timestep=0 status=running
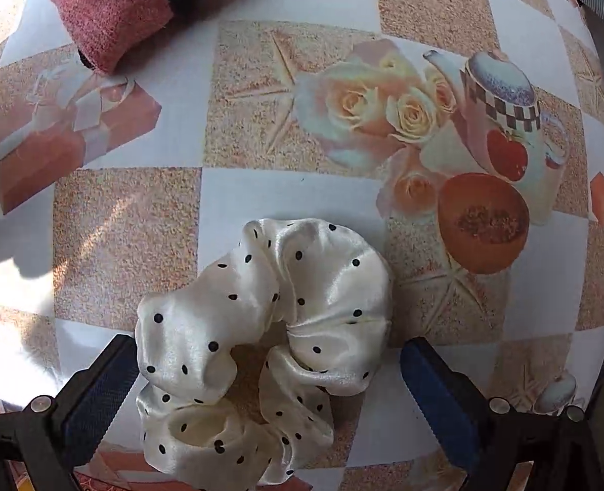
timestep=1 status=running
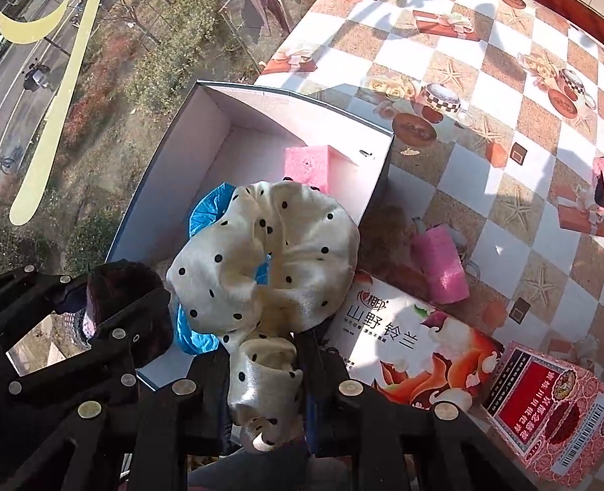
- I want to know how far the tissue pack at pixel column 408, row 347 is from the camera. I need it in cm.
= 23.1
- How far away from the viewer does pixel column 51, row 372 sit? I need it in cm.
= 9.6
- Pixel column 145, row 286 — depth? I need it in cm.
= 16.5
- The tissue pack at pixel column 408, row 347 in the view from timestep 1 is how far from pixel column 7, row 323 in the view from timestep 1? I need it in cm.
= 27.2
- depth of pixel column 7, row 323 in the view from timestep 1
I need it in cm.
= 10.3
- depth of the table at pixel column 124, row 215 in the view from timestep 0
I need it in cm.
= 10.0
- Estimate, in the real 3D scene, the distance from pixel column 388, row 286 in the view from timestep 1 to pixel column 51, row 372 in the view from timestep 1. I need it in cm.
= 23.6
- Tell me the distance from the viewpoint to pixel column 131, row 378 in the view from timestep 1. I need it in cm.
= 11.5
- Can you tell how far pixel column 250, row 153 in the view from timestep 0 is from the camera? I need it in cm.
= 10.3
